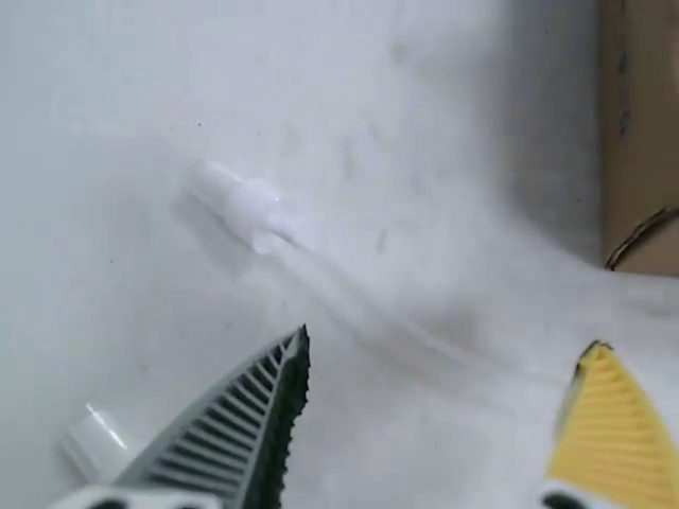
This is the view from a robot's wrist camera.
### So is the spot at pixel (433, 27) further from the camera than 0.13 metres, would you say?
yes

